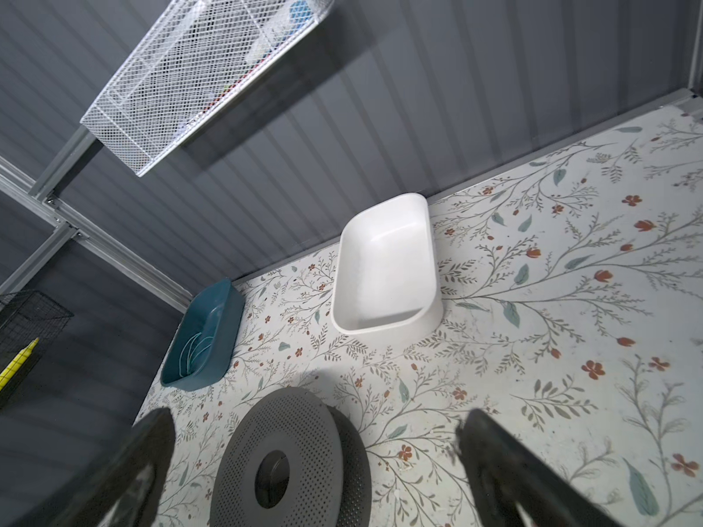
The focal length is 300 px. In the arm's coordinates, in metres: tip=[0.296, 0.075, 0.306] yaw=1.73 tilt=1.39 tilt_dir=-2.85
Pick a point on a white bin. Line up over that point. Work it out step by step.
White bin: pixel (387, 310)
Spot straight below the gripper: below the image
Gap right in the image: about -0.052 m
Gap up in the image: about 0.276 m
Image right, in the arm's axes = (cos(yaw), sin(yaw)) = (cos(1.73), sin(1.73)) = (-0.159, 0.987)
Image up, in the arm's axes = (-sin(yaw), cos(yaw)) = (-0.987, -0.159)
Move = gap right * image right + gap up * image up = -0.052 * (-0.159, 0.987) + 0.276 * (-0.987, -0.159) = (-0.264, -0.095) m
New position = tip + move = (0.296, 0.075) + (-0.264, -0.095) = (0.032, -0.020) m
Length of the move = sqrt((-0.264)^2 + (-0.095)^2) = 0.281 m
Lined up already (within 0.02 m)? 0.281 >= 0.02, so no
